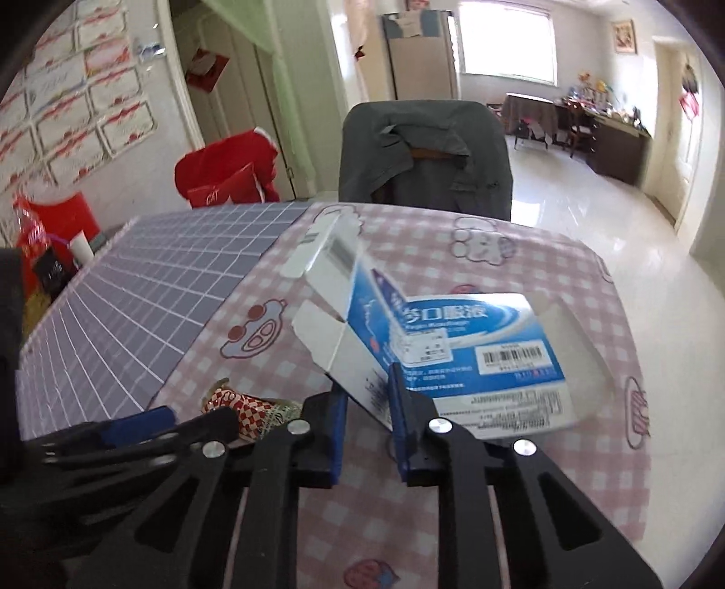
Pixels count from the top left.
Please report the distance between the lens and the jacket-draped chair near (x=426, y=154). 74 cm or so.
